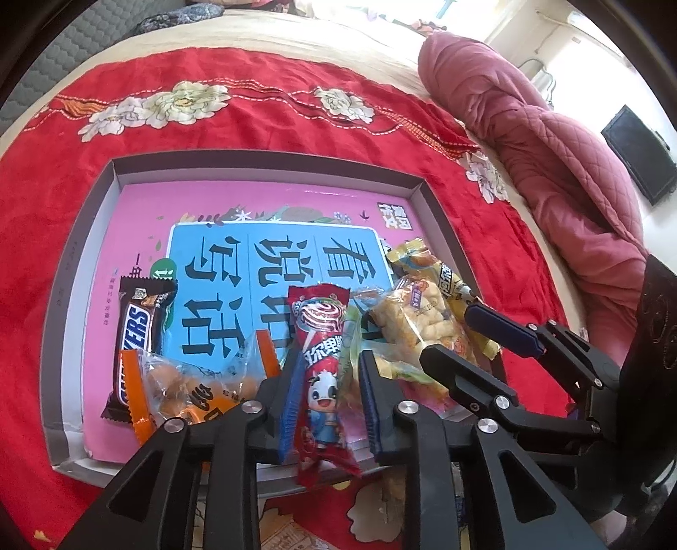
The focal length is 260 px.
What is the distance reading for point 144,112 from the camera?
19.5cm

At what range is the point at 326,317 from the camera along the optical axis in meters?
0.149

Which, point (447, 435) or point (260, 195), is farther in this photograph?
point (260, 195)

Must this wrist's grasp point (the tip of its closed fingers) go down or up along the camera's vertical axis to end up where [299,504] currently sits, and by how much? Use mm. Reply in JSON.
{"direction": "down", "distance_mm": 86}

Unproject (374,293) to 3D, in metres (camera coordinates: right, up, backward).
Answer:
(0.027, -0.002, -0.173)

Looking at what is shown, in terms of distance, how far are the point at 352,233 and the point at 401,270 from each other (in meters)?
0.051

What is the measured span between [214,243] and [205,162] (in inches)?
2.96

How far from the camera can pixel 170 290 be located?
0.131 m

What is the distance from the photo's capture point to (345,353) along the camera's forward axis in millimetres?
139

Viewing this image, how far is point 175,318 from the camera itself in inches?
5.38

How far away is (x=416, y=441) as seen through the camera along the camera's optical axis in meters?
0.062

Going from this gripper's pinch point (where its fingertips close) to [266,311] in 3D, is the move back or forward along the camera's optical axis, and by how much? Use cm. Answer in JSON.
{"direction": "forward", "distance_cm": 2.8}

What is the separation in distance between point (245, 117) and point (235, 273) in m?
0.191

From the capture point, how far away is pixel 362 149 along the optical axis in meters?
0.271

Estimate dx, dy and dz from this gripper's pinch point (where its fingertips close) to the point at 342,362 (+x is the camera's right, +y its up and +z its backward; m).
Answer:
(0.005, -0.003, -0.002)

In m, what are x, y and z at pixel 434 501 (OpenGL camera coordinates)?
(0.023, -0.047, -0.041)

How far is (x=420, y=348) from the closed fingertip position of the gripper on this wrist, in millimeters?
55

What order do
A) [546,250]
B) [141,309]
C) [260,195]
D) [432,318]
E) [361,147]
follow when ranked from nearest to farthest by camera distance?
1. [141,309]
2. [432,318]
3. [260,195]
4. [361,147]
5. [546,250]

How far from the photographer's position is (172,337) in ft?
0.431

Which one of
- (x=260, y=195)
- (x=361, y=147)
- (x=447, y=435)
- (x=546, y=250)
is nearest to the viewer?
(x=447, y=435)

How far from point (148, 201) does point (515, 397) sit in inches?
10.53

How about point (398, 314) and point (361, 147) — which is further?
point (361, 147)

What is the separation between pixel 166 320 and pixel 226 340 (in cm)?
4.0

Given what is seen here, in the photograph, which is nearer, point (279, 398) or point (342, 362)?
point (279, 398)

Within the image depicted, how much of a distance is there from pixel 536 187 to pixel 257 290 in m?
0.627

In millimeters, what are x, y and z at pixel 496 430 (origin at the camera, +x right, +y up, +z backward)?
(50, -43, -61)

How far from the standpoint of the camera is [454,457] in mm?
62
